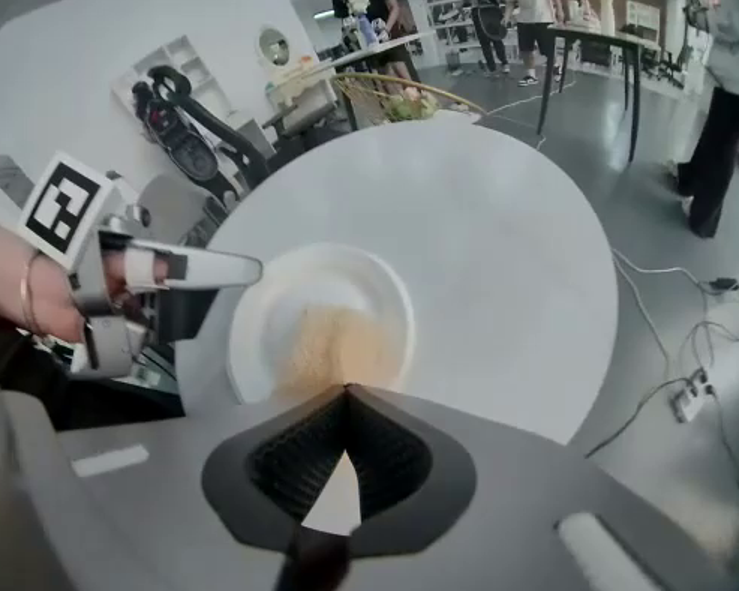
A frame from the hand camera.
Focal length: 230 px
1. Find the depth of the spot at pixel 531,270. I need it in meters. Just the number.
0.151
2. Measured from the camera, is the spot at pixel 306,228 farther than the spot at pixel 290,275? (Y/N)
Y.
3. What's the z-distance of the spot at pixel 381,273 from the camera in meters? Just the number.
0.166
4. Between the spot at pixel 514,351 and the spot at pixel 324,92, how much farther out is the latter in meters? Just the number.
2.351
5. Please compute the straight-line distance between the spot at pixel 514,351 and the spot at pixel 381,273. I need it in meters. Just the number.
0.105
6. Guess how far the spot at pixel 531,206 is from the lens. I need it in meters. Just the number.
0.172
